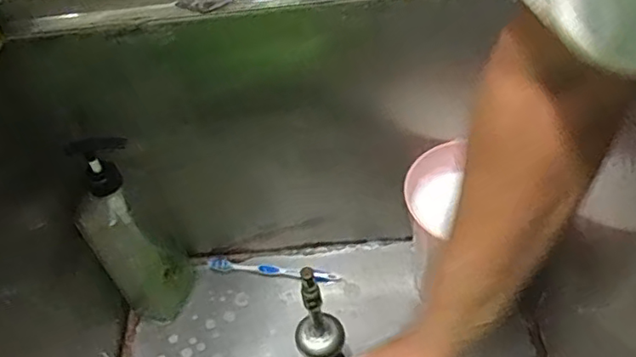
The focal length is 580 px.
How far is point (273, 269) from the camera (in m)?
0.787
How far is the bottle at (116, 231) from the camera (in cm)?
69.3
